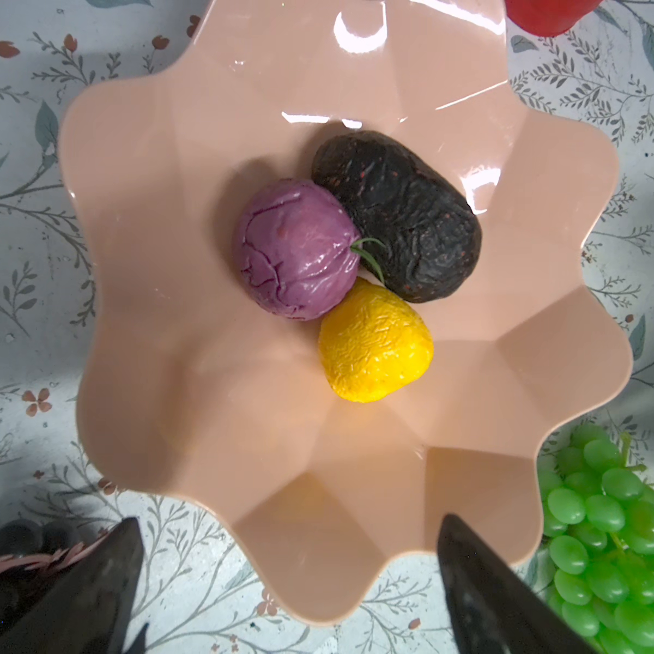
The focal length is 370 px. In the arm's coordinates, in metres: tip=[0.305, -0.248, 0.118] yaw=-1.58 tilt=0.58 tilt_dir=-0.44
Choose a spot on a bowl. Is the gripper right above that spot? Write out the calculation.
Bowl: pixel (213, 418)
Where the gripper would land: (243, 463)
Gap right in the picture ≈ -0.012 m
Gap up in the picture ≈ 0.018 m
Picture right, in the arm's axes = (cos(yaw), sin(yaw)) = (cos(-1.58), sin(-1.58)) = (-0.009, -1.000)
Picture up, in the arm's axes = (-sin(yaw), cos(yaw)) = (1.000, -0.009)
Move = gap right * picture right + gap up * picture up = -0.012 * (-0.009, -1.000) + 0.018 * (1.000, -0.009) = (0.018, 0.012) m
Target = tip + move = (0.305, -0.248) + (0.018, 0.012) = (0.323, -0.236) m
Length of the move = sqrt(0.018^2 + 0.012^2) = 0.022 m
Lined up (within 0.02 m)? 0.022 >= 0.02, so no
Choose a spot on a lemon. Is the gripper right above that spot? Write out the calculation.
Lemon: pixel (376, 341)
Where the gripper would land: (243, 463)
Gap right in the picture ≈ 0.055 m
Gap up in the picture ≈ 0.049 m
Picture right, in the arm's axes = (cos(yaw), sin(yaw)) = (cos(-1.58), sin(-1.58)) = (-0.009, -1.000)
Picture up, in the arm's axes = (-sin(yaw), cos(yaw)) = (1.000, -0.009)
Move = gap right * picture right + gap up * picture up = 0.055 * (-0.009, -1.000) + 0.049 * (1.000, -0.009) = (0.049, -0.055) m
Target = tip + move = (0.305, -0.248) + (0.049, -0.055) = (0.354, -0.303) m
Length of the move = sqrt(0.049^2 + (-0.055)^2) = 0.074 m
Lined up (within 0.02 m)? 0.074 >= 0.02, so no
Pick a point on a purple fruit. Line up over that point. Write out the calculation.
Purple fruit: pixel (296, 232)
Where the gripper would land: (243, 463)
Gap right in the picture ≈ 0.017 m
Gap up in the picture ≈ 0.088 m
Picture right, in the arm's axes = (cos(yaw), sin(yaw)) = (cos(-1.58), sin(-1.58)) = (-0.009, -1.000)
Picture up, in the arm's axes = (-sin(yaw), cos(yaw)) = (1.000, -0.009)
Move = gap right * picture right + gap up * picture up = 0.017 * (-0.009, -1.000) + 0.088 * (1.000, -0.009) = (0.088, -0.018) m
Target = tip + move = (0.305, -0.248) + (0.088, -0.018) = (0.393, -0.266) m
Length of the move = sqrt(0.088^2 + (-0.018)^2) = 0.090 m
Already lined up (within 0.02 m)? 0.090 >= 0.02, so no
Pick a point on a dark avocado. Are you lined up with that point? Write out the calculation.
Dark avocado: pixel (402, 203)
Where the gripper would land: (243, 463)
Gap right in the picture ≈ 0.065 m
Gap up in the picture ≈ 0.104 m
Picture right, in the arm's axes = (cos(yaw), sin(yaw)) = (cos(-1.58), sin(-1.58)) = (-0.009, -1.000)
Picture up, in the arm's axes = (-sin(yaw), cos(yaw)) = (1.000, -0.009)
Move = gap right * picture right + gap up * picture up = 0.065 * (-0.009, -1.000) + 0.104 * (1.000, -0.009) = (0.103, -0.066) m
Target = tip + move = (0.305, -0.248) + (0.103, -0.066) = (0.408, -0.314) m
Length of the move = sqrt(0.103^2 + (-0.066)^2) = 0.122 m
Lined up (within 0.02 m)? 0.122 >= 0.02, so no
